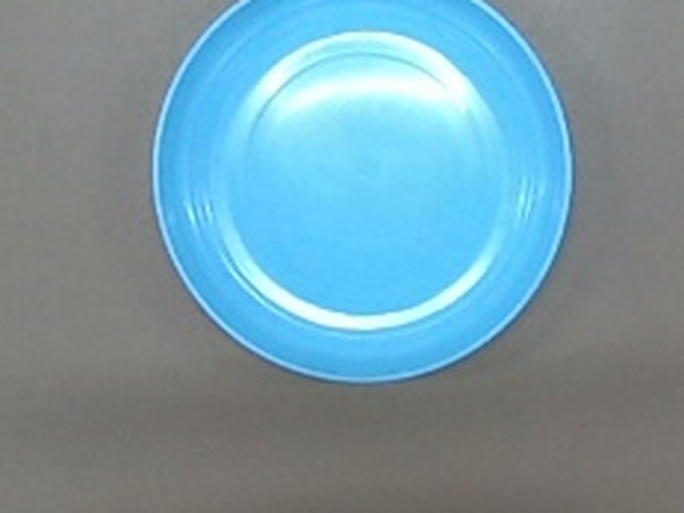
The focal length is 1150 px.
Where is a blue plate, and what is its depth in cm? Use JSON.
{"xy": [361, 140], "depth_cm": 55.5}
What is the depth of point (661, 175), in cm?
56.5
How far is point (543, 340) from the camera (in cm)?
57.6
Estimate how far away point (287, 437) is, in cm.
58.0
